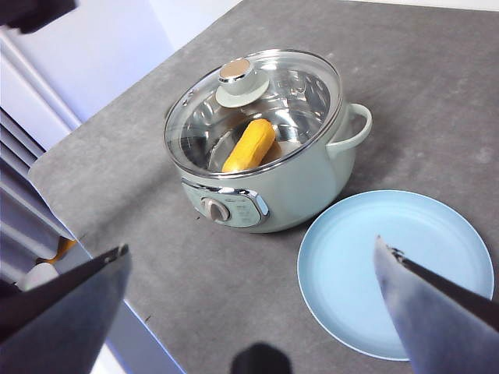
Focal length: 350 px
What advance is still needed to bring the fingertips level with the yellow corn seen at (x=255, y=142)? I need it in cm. 36.6 cm.
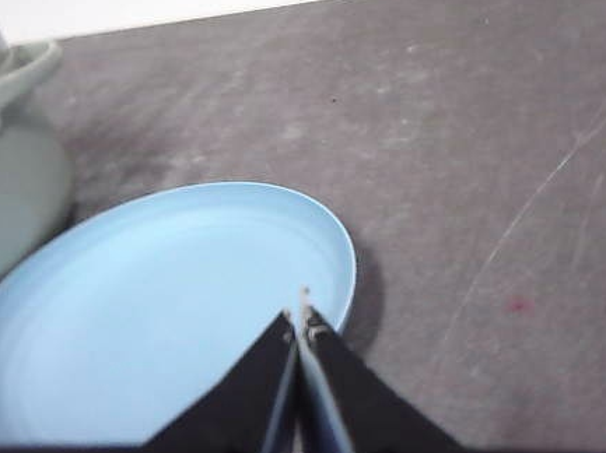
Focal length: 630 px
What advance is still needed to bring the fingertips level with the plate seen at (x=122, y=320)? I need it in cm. 17.1 cm.
